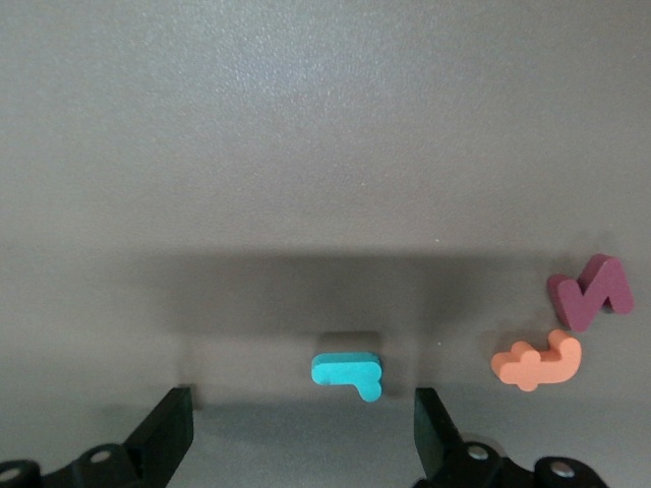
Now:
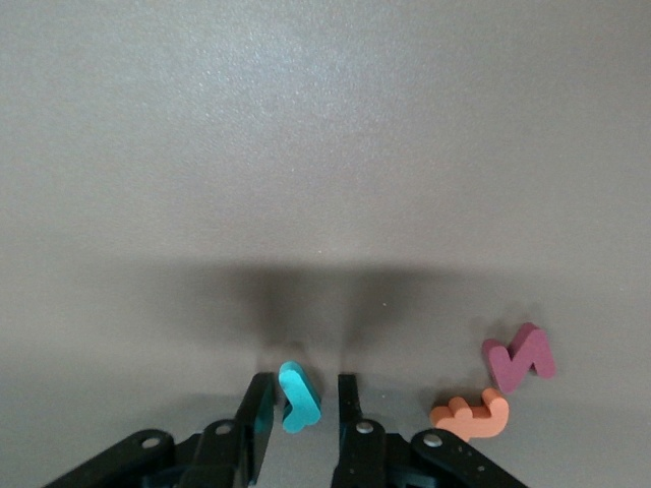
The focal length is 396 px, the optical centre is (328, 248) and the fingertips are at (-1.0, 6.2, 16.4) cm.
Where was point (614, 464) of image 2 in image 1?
out of view
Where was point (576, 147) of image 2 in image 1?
out of view
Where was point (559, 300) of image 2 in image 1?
[634, 226]
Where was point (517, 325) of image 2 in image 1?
[586, 257]
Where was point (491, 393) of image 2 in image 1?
[560, 335]
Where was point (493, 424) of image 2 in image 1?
[564, 367]
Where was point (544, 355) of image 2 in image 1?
[620, 288]
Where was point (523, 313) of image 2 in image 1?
[592, 243]
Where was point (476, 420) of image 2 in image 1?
[545, 364]
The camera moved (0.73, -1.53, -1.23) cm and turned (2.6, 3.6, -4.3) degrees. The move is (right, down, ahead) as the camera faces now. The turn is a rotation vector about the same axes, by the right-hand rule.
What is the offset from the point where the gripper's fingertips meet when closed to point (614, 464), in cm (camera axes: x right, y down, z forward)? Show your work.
Same point in image 1: out of view, so can't triangulate
Estimated depth ~ 17.9 cm
Right of the camera ~ 13.1 cm
Down from the camera ~ 9.9 cm
Offset = (right, down, depth) - fingertips = (13.1, 9.9, 17.9) - (-1.0, 6.2, 16.4) = (14.1, 3.7, 1.5) cm
Between the fingers? no
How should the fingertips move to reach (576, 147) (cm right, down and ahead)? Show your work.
Same point in image 1: out of view, so can't triangulate
Estimated depth ~ 15.2 cm
Right of the camera = (x - centre x) * depth / focal length = (576 - 328) * 15.2 / 396 = 9.5 cm
Down from the camera = (y - centre y) * depth / focal length = (147 - 248) * 15.2 / 396 = -3.9 cm
Offset = (right, down, depth) - fingertips = (9.5, -3.9, 15.2) - (-1.0, 6.2, 16.4) = (10.5, -10.1, -1.2) cm
Between the fingers? no
